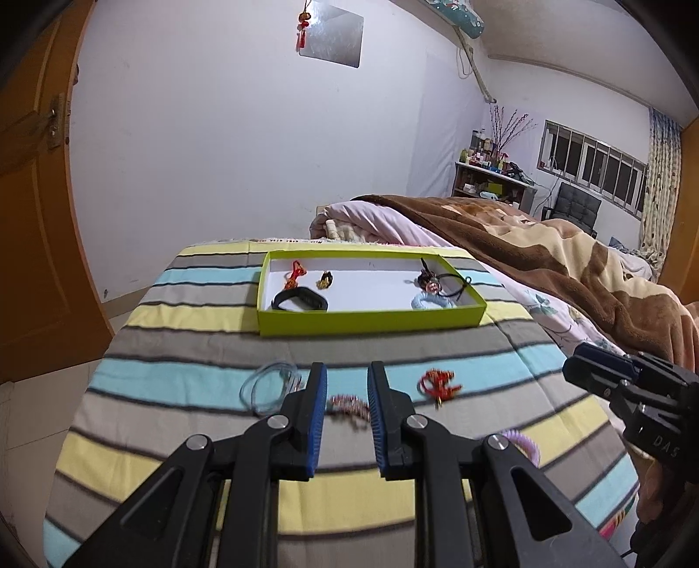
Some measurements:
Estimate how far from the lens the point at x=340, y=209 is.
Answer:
Depth: 30.3 inches.
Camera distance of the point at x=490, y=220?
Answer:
Close to 36.3 inches.
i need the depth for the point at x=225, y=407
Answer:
The point at x=225, y=407 sits about 7.8 inches away.
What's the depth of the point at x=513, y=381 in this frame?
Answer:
Looks like 9.8 inches.
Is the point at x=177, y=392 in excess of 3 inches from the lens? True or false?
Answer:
True
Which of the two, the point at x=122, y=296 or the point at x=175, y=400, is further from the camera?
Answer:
The point at x=122, y=296, it's more distant.
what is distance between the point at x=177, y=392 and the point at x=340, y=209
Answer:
Just about 27.0 inches.
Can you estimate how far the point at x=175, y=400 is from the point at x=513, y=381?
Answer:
It's about 13.5 inches.
